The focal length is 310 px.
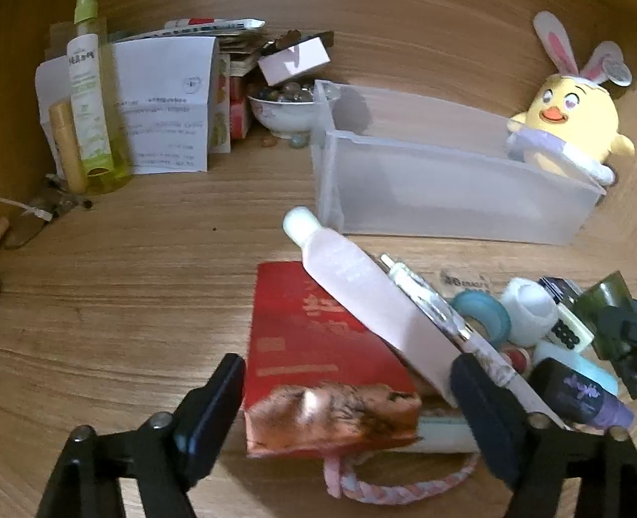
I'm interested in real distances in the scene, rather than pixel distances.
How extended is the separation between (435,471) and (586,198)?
25.4cm

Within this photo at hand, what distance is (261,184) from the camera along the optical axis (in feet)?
0.869

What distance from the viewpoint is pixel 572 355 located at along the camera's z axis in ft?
0.429

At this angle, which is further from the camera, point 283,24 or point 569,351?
point 283,24

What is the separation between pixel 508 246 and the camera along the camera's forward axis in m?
0.226

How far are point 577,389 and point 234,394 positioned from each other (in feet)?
0.517

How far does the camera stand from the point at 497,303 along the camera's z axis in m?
0.154

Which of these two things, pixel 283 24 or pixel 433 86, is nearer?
pixel 283 24

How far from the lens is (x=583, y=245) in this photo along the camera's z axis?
0.805 feet

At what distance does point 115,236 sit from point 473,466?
0.273 metres

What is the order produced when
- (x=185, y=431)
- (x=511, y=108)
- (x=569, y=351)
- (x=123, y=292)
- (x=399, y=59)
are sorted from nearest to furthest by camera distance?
1. (x=185, y=431)
2. (x=569, y=351)
3. (x=123, y=292)
4. (x=399, y=59)
5. (x=511, y=108)

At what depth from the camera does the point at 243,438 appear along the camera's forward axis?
4.47 inches

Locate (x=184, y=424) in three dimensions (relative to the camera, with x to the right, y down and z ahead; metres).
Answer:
(-0.037, 0.043, 0.067)

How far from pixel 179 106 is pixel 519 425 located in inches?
12.21

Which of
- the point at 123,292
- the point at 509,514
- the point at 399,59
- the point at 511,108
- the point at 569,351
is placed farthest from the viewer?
the point at 511,108

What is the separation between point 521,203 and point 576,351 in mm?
119

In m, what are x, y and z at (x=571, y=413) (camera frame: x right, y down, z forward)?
(0.126, 0.077, 0.101)

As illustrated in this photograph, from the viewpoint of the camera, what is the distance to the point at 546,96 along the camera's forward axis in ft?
0.980

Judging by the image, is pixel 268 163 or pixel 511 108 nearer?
pixel 268 163

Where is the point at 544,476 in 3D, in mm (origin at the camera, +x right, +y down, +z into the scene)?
(48, 46, 40)

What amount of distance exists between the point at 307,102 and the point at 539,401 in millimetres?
314

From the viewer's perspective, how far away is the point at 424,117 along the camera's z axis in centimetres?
29.9

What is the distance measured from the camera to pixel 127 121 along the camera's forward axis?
0.783 ft
